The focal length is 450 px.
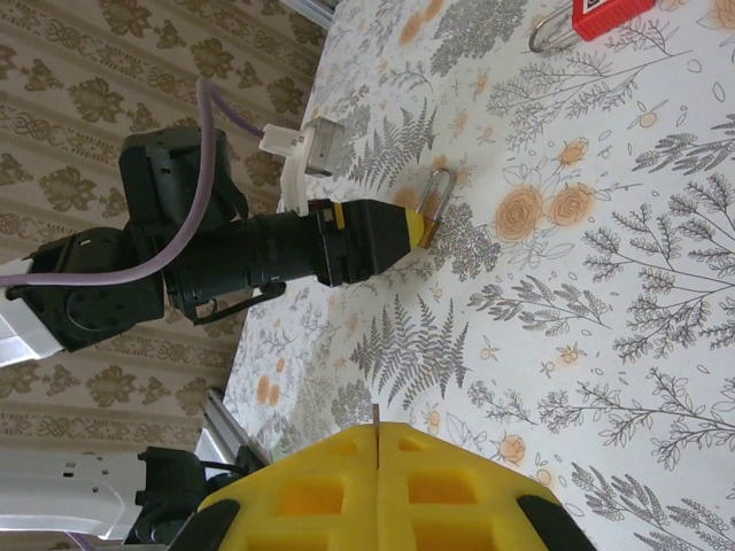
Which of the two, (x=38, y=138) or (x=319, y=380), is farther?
(x=38, y=138)

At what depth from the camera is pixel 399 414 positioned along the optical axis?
14.83 inches

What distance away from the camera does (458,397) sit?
329 mm

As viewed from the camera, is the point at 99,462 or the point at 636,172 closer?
the point at 636,172

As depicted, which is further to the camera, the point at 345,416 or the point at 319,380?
the point at 319,380

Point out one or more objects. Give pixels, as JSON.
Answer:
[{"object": "key", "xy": [378, 411]}]

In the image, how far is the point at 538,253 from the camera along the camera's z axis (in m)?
0.304

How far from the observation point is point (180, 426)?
30.58 inches

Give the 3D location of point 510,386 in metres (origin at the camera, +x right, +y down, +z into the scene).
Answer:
(0.092, 0.073, 0.296)

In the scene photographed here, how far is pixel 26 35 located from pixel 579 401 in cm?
81.2

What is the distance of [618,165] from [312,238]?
217mm

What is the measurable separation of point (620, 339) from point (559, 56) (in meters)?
0.217

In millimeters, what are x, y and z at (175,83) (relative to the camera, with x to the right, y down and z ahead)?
(-319, -313, 725)

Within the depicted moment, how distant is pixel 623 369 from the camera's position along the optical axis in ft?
0.790

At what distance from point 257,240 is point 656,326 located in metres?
0.262

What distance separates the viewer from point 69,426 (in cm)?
68.8

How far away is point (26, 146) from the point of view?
0.631m

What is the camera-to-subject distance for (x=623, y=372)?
0.240 m
